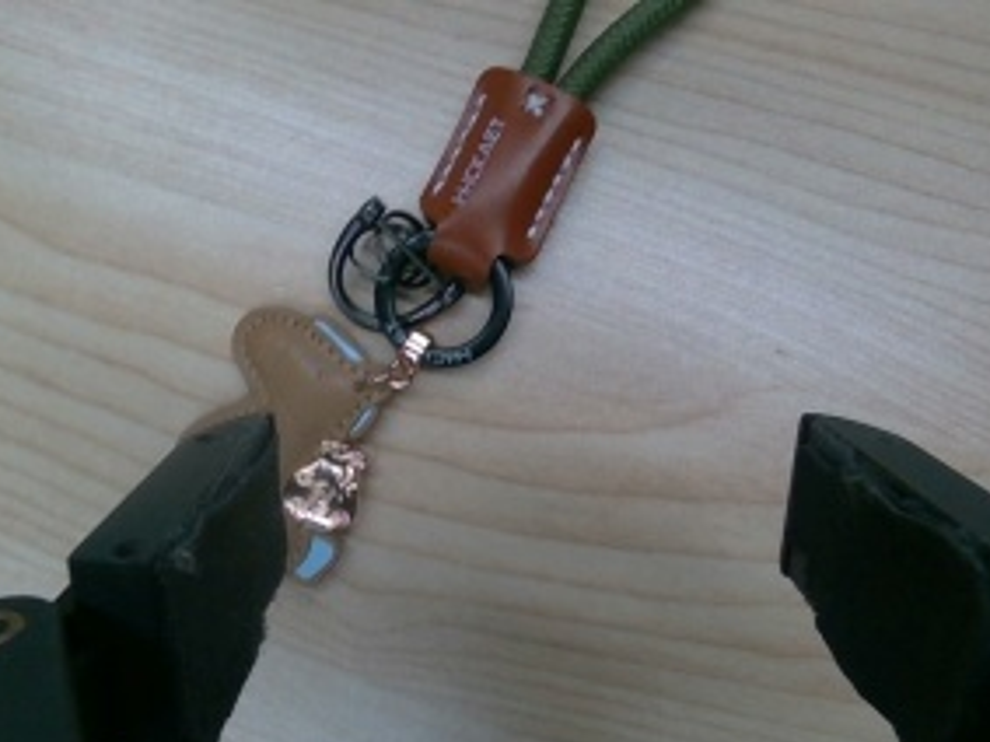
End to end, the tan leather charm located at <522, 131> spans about four centimetres.
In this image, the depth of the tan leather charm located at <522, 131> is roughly fourteen centimetres.
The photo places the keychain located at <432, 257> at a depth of fifteen centimetres.
